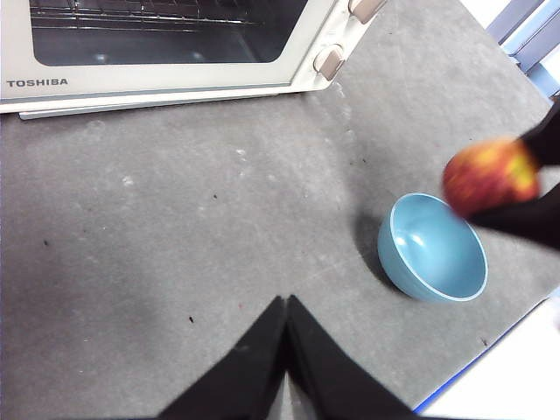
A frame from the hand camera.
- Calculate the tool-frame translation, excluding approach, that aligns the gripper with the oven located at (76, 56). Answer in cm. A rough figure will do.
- 16 cm left; 7 cm up
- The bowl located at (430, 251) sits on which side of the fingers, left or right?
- Right
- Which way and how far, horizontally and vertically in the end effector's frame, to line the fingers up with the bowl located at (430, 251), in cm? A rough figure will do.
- 17 cm right; 14 cm down
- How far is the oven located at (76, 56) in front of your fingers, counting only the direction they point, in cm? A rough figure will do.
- ~22 cm
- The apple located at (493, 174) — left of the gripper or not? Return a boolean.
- False
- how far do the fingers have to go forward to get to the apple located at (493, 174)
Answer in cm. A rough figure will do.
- ~14 cm
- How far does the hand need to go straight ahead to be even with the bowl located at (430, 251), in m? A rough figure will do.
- ~0.32 m
